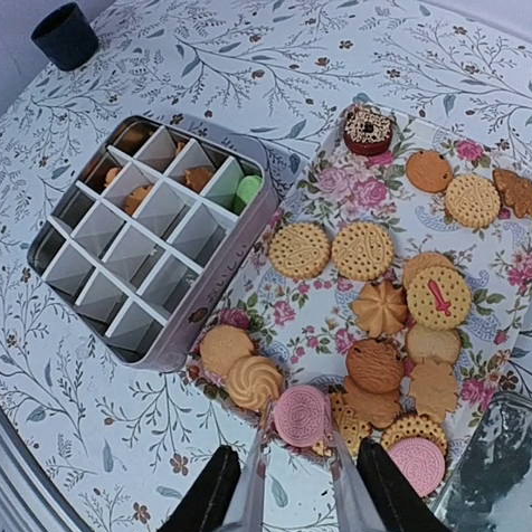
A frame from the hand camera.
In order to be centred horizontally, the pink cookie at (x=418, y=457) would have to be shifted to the left.
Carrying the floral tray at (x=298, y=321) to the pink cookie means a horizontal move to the right in the frame.
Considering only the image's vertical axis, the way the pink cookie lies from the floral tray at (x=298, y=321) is down.
